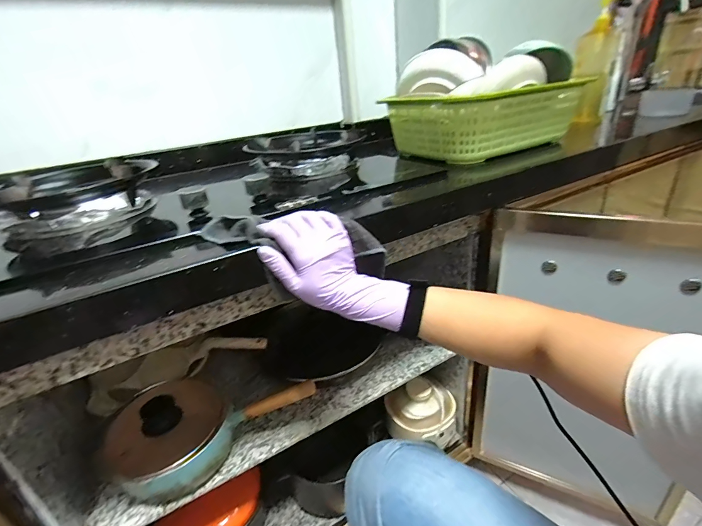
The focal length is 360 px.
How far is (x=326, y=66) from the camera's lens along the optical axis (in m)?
0.984

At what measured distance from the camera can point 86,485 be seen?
1.958 feet

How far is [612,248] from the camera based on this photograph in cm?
56.1

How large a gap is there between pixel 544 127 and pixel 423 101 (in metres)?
0.278

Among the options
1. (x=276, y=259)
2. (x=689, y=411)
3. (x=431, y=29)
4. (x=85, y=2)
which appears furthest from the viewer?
(x=431, y=29)

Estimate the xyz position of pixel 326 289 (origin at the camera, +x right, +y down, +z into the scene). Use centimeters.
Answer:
(-2.8, 3.1, 41.7)

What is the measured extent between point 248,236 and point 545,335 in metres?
0.327

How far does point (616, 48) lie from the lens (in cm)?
109.3

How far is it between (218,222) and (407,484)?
1.364 ft

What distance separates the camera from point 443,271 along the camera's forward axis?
0.809m

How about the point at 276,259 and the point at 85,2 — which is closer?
the point at 276,259

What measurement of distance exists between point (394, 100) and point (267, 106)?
0.398 m

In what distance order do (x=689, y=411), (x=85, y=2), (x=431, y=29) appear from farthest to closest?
(x=431, y=29), (x=85, y=2), (x=689, y=411)

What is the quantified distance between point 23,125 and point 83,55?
201 mm

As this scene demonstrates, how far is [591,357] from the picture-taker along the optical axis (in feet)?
1.012

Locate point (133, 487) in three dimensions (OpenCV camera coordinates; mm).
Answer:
(-331, 342, 540)

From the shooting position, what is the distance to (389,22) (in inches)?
39.58

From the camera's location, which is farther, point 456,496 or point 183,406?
point 183,406

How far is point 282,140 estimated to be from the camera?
756 millimetres

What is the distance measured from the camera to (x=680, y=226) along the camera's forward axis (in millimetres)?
507

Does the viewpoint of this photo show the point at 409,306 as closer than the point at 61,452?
Yes

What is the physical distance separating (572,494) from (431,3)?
122.4cm

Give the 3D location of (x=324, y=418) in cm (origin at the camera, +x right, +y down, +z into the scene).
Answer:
(-5.1, 30.2, 69.3)
